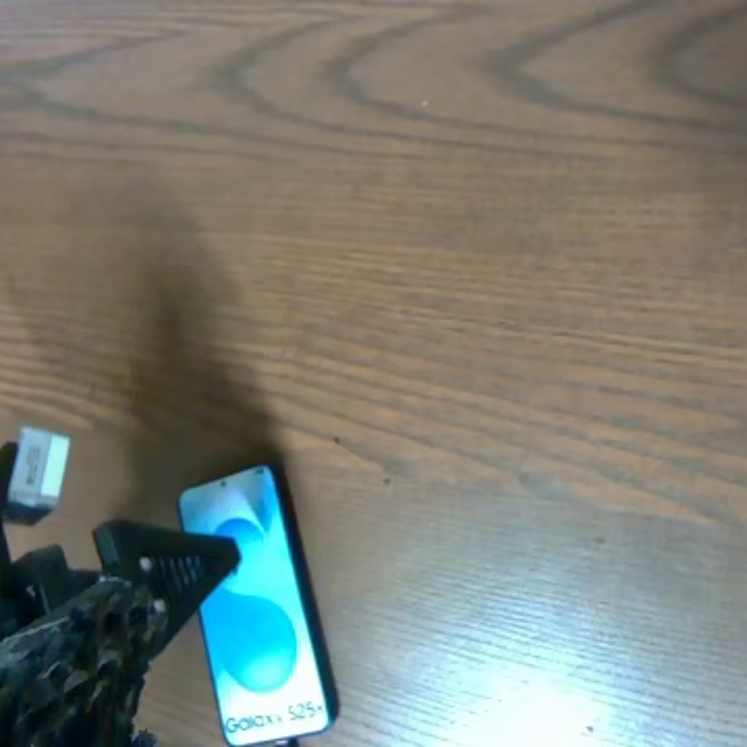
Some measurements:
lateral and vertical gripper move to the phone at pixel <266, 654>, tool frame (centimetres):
11.2 left / 24.3 down
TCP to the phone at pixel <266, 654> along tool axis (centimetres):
21.6
